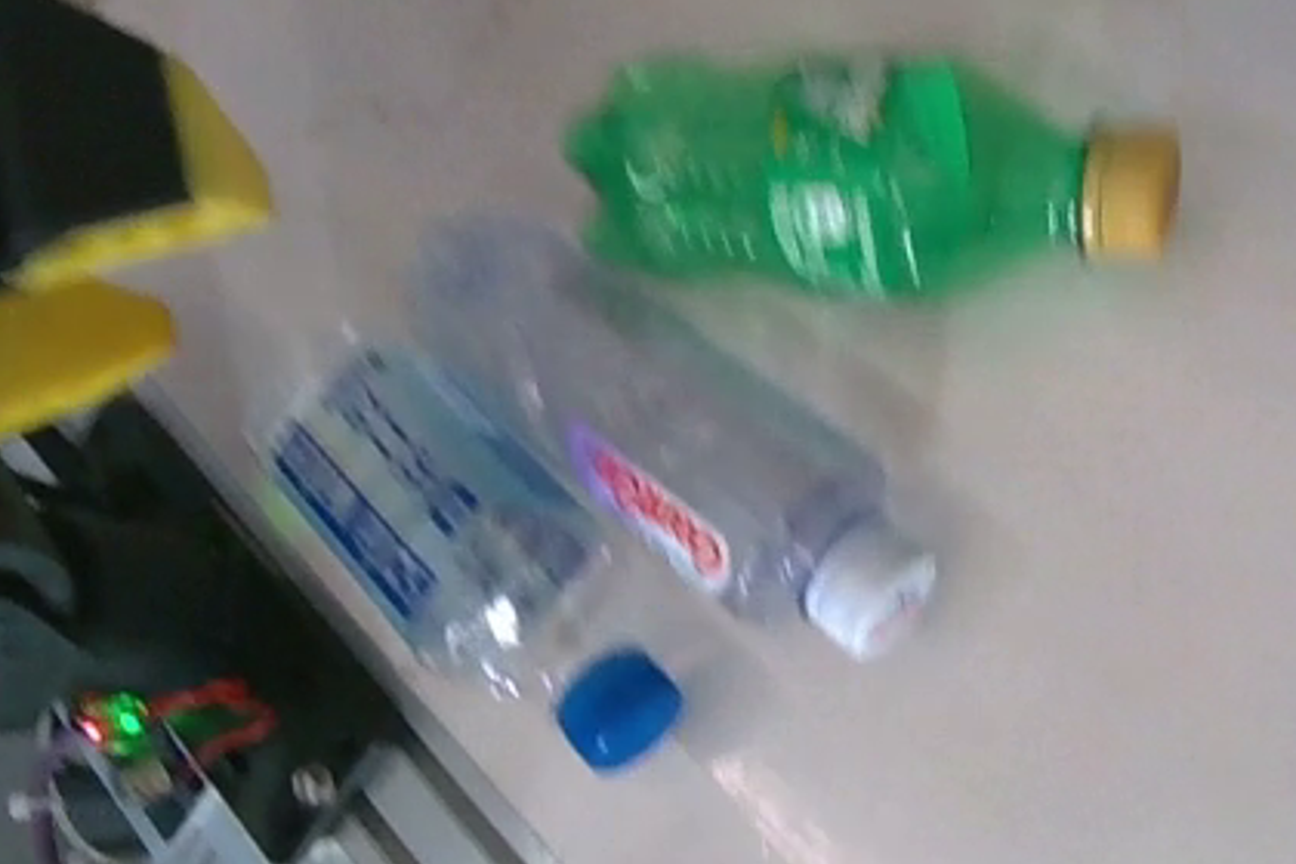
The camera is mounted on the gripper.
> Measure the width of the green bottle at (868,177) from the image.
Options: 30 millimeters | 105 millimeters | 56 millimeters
56 millimeters
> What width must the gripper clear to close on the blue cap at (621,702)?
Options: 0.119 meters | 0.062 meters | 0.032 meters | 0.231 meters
0.032 meters
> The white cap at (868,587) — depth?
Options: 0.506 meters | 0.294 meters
0.294 meters
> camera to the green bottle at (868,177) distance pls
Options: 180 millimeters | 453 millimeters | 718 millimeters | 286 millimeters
286 millimeters
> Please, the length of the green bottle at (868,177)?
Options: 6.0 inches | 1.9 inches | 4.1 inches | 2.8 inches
6.0 inches
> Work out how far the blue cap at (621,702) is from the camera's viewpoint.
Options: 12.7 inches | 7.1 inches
12.7 inches
